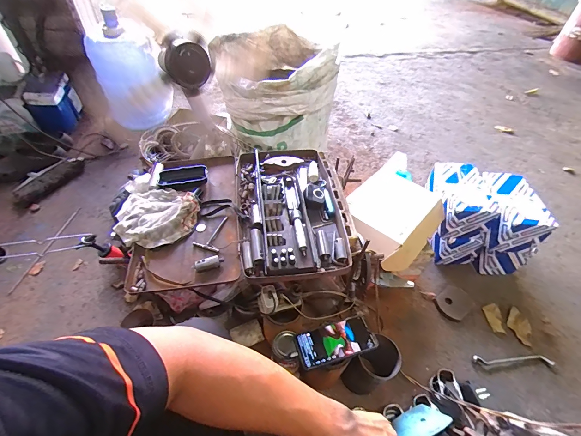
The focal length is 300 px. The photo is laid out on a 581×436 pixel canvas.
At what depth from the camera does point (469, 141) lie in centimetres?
150.0

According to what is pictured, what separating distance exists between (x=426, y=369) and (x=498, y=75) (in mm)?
2041

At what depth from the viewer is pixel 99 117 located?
1.374 metres

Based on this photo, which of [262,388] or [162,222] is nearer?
[262,388]

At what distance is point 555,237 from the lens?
1.134 metres

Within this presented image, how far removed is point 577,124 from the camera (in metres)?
1.641

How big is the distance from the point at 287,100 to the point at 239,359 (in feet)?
2.315

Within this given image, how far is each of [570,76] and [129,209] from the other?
9.067 feet

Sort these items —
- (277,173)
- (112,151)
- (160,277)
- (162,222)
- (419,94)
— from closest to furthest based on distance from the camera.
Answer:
(160,277) → (162,222) → (277,173) → (112,151) → (419,94)

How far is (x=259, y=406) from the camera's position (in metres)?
0.337

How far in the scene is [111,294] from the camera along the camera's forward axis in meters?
0.926

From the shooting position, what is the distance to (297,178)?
70.0cm

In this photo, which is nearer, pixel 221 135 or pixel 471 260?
pixel 221 135

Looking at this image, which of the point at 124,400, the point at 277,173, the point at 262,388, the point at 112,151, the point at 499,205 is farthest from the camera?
the point at 112,151

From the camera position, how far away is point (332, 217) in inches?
25.89

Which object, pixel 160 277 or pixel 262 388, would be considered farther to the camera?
pixel 160 277

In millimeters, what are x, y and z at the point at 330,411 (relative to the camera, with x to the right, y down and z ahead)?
(50, 242, 379)

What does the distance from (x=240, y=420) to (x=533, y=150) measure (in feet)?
5.774

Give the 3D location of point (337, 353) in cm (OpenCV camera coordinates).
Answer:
(9.6, 27.9, 62.4)

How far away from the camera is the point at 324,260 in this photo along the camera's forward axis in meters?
0.587

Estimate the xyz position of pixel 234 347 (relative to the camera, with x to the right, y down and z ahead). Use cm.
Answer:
(-6.6, 15.3, 35.8)

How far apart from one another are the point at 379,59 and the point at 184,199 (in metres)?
1.960

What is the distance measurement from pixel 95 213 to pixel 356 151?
1124 millimetres
